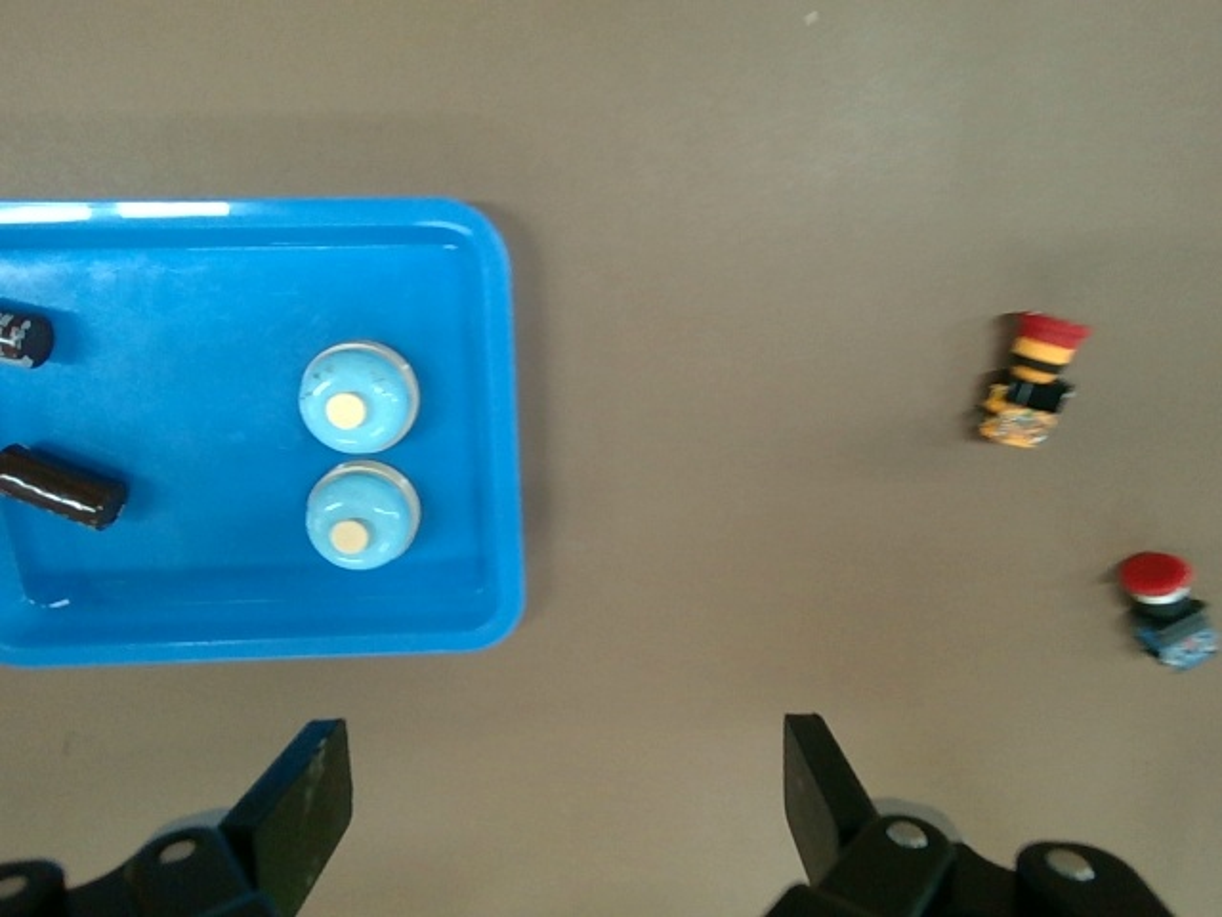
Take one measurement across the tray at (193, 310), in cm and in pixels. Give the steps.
Real size ≈ 26.5 cm
Edges: (259, 200), (262, 657)
Size in pixels = √((262 − 259)² + (657 − 200)²) = 457 px
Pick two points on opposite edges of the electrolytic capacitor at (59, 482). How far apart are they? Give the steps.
Real size ≈ 2.9 cm
Edges: (49, 511), (67, 463)
Size in pixels = √((67 − 49)² + (511 − 463)²) = 51 px
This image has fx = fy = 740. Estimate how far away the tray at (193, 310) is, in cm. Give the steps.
Distance from the camera = focal length × real size / size in pixels = 740 × 26.5 / 457 = 42.9 cm
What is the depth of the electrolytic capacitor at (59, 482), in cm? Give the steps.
Distance from the camera = focal length × real size / size in pixels = 740 × 2.9 / 51 = 42.1 cm
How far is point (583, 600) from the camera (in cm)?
48.0
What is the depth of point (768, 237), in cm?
42.1
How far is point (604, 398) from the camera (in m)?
0.44
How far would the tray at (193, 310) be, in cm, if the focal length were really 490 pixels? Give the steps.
Distance from the camera = focal length × real size / size in pixels = 490 × 26.5 / 457 = 28.4 cm
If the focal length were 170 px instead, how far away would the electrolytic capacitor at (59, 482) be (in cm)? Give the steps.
Distance from the camera = focal length × real size / size in pixels = 170 × 2.9 / 51 = 9.7 cm
